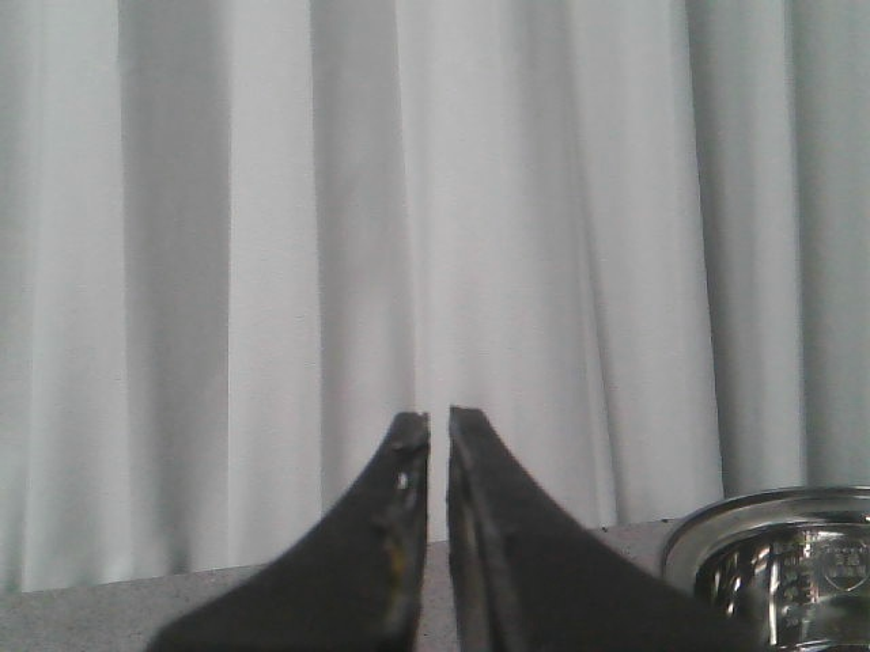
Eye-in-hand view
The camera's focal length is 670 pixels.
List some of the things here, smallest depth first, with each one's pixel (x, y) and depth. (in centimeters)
1. shiny metal bowl: [793, 564]; 38.6 cm
2. white curtain: [239, 239]; 62.0 cm

